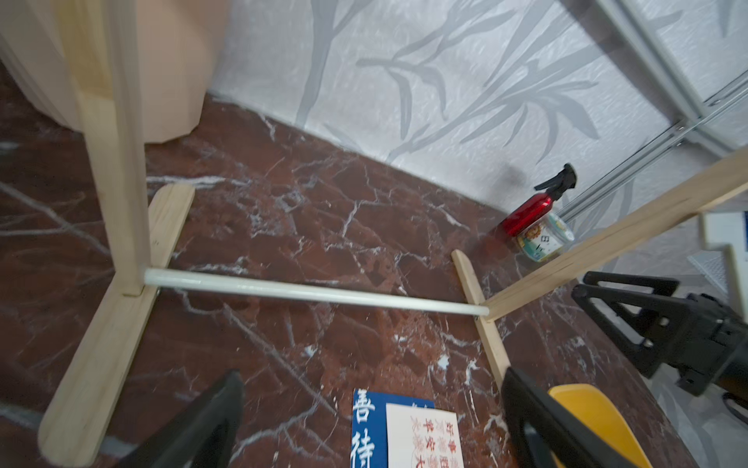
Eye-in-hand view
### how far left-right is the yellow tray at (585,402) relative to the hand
285mm to the right

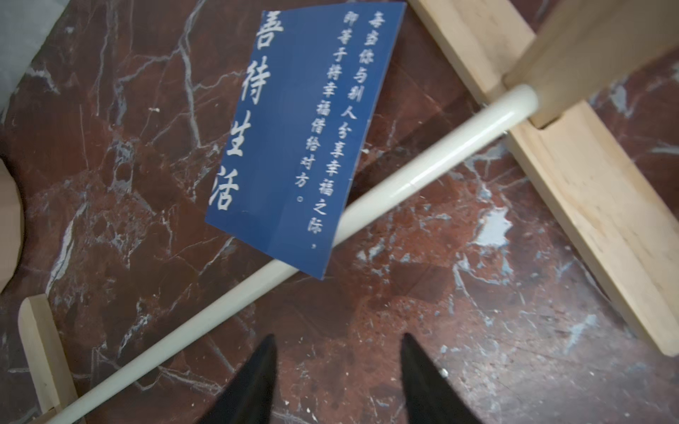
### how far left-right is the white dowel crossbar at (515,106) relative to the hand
75mm to the right

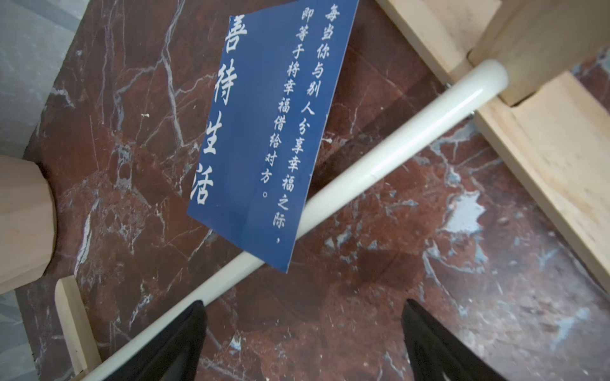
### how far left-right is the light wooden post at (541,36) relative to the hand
65mm to the right

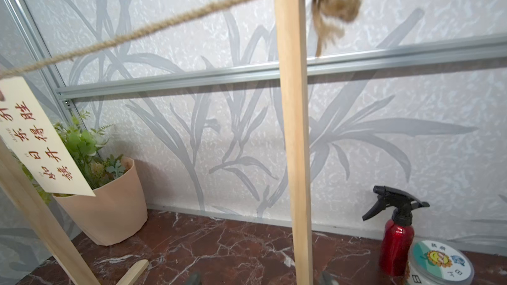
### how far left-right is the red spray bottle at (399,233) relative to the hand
260mm to the right

